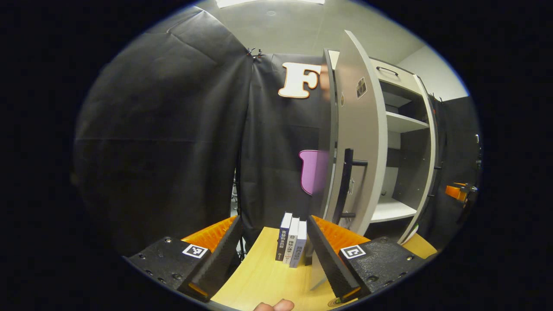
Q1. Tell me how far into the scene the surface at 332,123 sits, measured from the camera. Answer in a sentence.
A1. Seen from the camera, the surface at 332,123 lies at a depth of 0.387m.

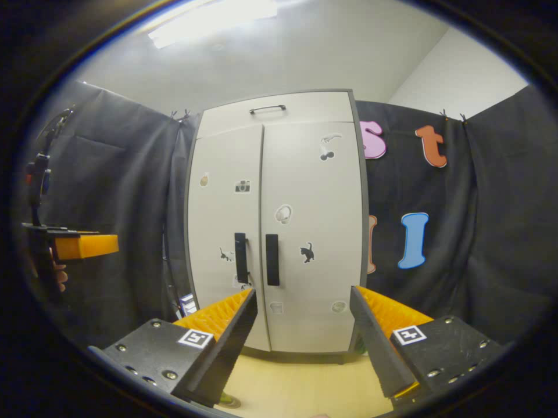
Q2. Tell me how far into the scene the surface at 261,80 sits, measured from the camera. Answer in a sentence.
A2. Seen from the camera, the surface at 261,80 lies at a depth of 1.651m.

